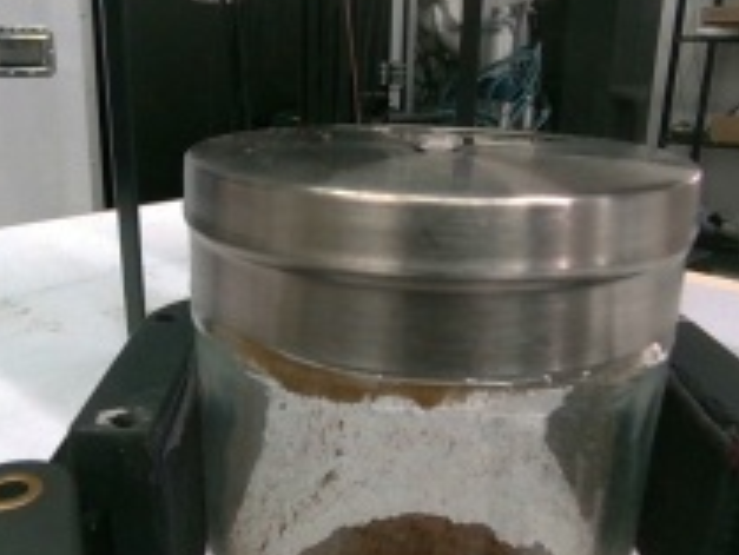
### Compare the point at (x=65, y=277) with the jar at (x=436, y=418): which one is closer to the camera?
the jar at (x=436, y=418)

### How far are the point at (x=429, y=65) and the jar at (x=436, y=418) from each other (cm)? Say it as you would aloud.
two hundred sixty-eight centimetres

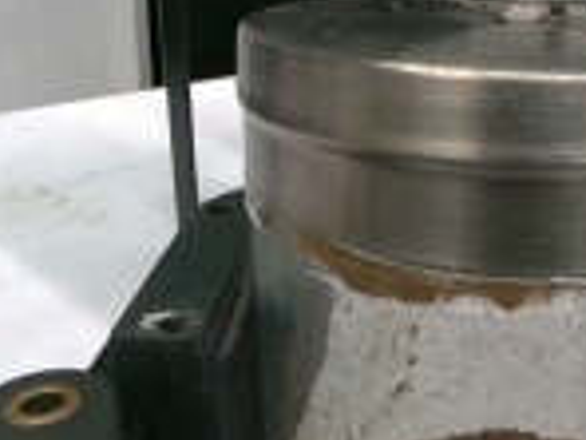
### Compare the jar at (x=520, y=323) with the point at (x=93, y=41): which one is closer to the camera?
the jar at (x=520, y=323)

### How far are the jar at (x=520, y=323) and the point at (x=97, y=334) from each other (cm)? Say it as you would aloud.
twenty centimetres

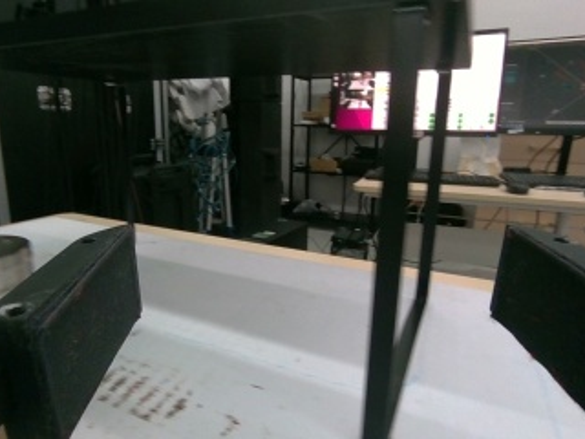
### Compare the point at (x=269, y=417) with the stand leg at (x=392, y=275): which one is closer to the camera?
the stand leg at (x=392, y=275)

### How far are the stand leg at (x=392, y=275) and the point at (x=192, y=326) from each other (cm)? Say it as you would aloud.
nineteen centimetres

